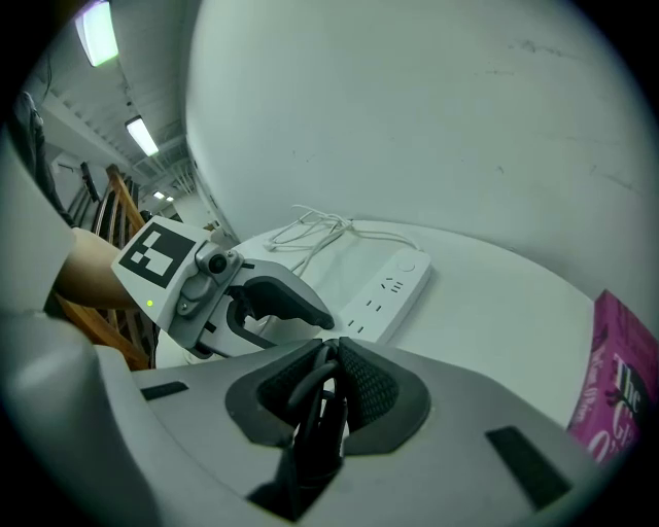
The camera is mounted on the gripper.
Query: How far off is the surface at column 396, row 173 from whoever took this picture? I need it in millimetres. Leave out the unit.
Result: 270
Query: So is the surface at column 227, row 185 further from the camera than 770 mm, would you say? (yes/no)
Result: Yes.
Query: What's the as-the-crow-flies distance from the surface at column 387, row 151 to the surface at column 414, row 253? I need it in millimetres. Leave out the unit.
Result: 210
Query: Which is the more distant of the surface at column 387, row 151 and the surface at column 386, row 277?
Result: surface at column 387, row 151
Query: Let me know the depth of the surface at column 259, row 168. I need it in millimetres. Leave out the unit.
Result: 633
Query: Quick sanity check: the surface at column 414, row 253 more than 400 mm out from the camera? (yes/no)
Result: No.
